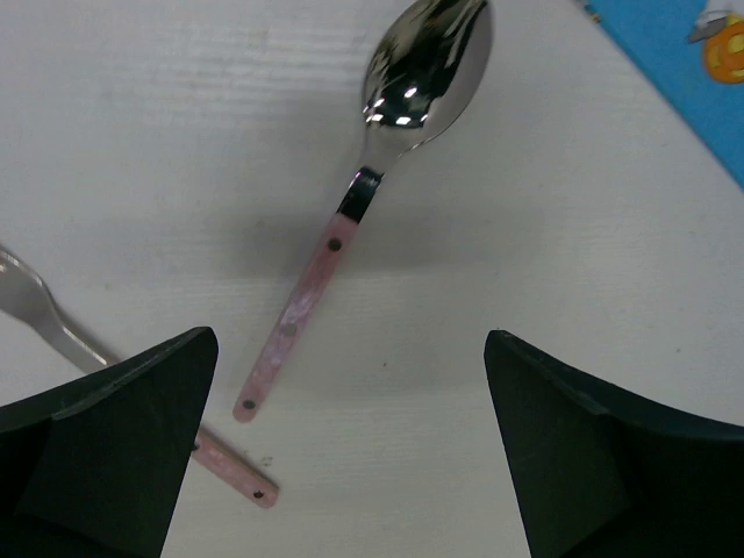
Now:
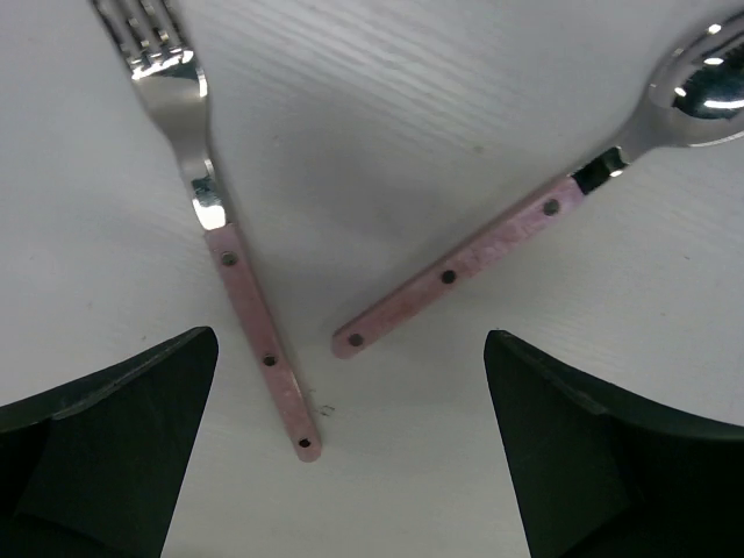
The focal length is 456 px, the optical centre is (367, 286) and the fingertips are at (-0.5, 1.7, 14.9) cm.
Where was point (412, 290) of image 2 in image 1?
[269, 352]
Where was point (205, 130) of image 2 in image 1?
[54, 307]
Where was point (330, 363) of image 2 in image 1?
[243, 427]
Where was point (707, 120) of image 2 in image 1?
[412, 129]
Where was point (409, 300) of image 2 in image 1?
[271, 360]
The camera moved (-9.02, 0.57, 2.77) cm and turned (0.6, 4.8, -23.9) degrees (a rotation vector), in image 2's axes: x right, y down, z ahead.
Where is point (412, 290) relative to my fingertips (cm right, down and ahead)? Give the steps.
Same point in image 1: (269, 352)
Lens distortion: small
Without the rotation = (269, 352) rotated by (-0.6, -4.8, 23.9) degrees = (209, 304)
Parallax in x = 209 - 412 = -203 px
Pixels from centre = 209 - 367 = -158 px
Depth = (focal length · move right - pixels from centre · move ahead) / parallax = (456 · (-9.02) - (-158) · 2.77) / (-203) = (-4113.12 - (-437.66)) / (-203) = -3675.46 / (-203) = 18.1 cm
Right of the camera = (x - centre x) · depth / focal length = (412 - 367) · 18.1 / 456 = 1.8 cm
Down from the camera = (y - centre y) · depth / focal length = (290 - 286) · 18.1 / 456 = 0.2 cm
From the fingertips = (right, down, depth) - fingertips = (1.8, 0.2, 18.1) - (-0.5, 1.7, 14.9) = (2.3, -1.5, 3.2) cm
Between the fingers? no
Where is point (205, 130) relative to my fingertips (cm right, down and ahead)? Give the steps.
Same point in image 1: (54, 307)
Lens distortion: small
Without the rotation = (54, 307) rotated by (-0.6, -4.8, 23.9) degrees = (15, 168)
Parallax in x = 15 - 205 = -190 px
Pixels from centre = 15 - 367 = -352 px
Depth = (focal length · move right - pixels from centre · move ahead) / parallax = (456 · (-9.02) - (-352) · 2.77) / (-190) = (-4113.12 - (-975.04)) / (-190) = -3138.08 / (-190) = 16.5 cm
Right of the camera = (x - centre x) · depth / focal length = (205 - 367) · 16.5 / 456 = -5.9 cm
Down from the camera = (y - centre y) · depth / focal length = (130 - 286) · 16.5 / 456 = -5.6 cm
From the fingertips = (right, down, depth) - fingertips = (-5.9, -5.6, 16.5) - (-0.5, 1.7, 14.9) = (-5.4, -7.3, 1.6) cm
Between the fingers? no
